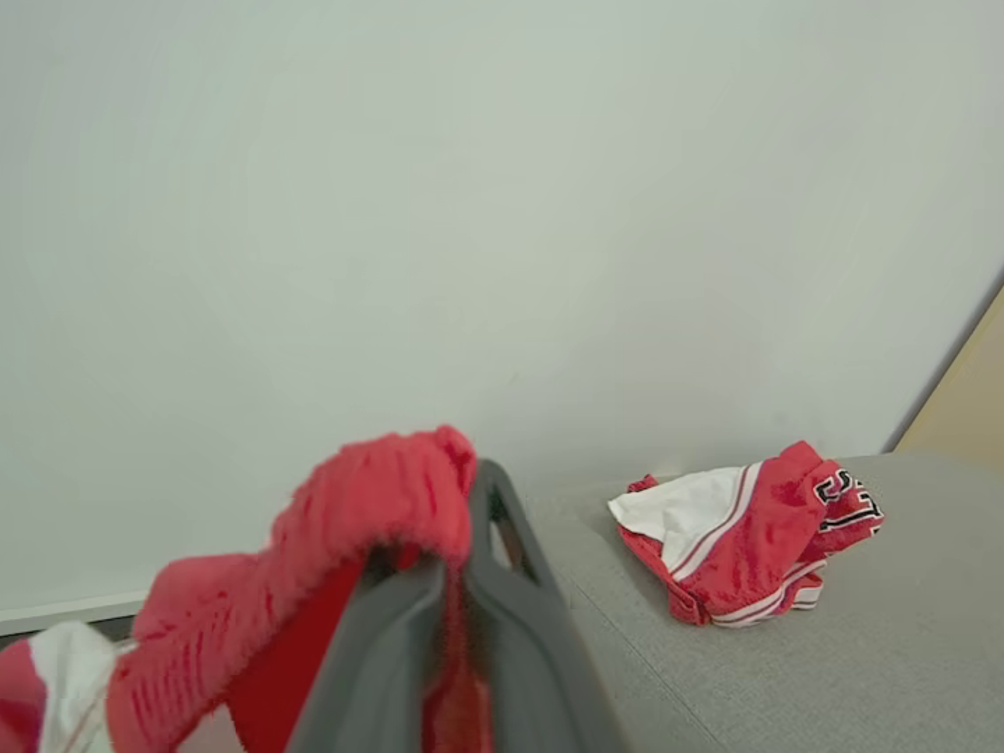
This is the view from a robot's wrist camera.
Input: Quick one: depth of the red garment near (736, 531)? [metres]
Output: 0.588 m
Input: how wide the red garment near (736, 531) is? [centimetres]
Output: 13.3 cm
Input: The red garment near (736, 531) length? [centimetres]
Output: 19.6 cm
